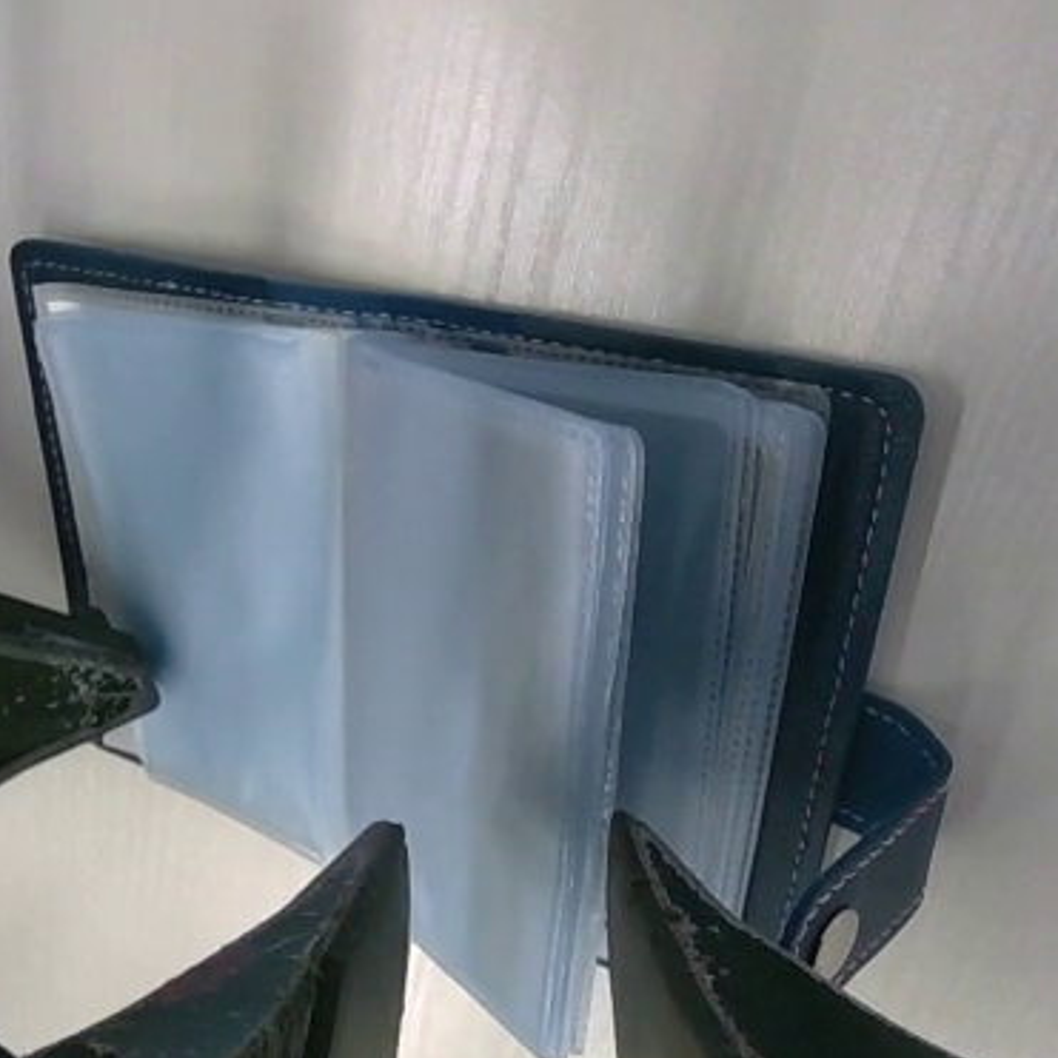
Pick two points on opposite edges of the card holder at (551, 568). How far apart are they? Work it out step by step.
Actual size ≈ 9.9 cm
Edges: (416, 933), (510, 315)
Size in pixels = sqrt((510 - 416)^2 + (933 - 315)^2) = 625 px
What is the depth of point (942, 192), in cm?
12.9
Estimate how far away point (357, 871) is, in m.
0.119
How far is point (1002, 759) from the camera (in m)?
0.149
